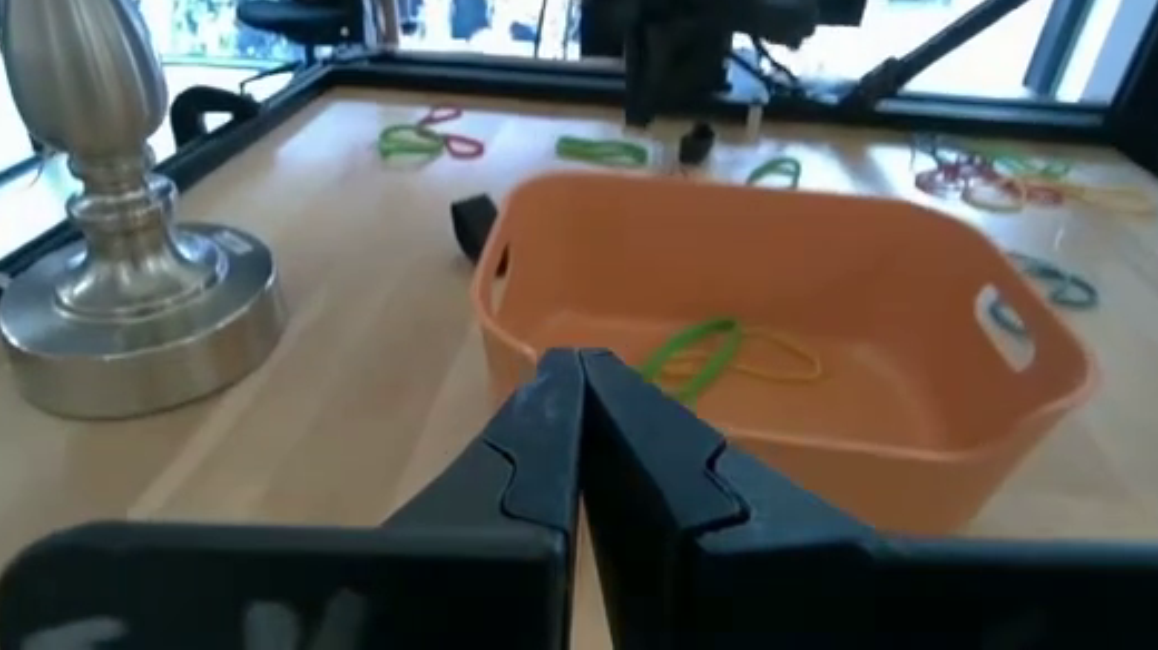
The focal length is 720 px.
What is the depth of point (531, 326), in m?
0.353
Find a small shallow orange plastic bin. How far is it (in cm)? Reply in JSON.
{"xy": [862, 274], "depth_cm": 33.4}
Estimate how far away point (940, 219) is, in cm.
31.1
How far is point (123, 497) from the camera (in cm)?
27.5
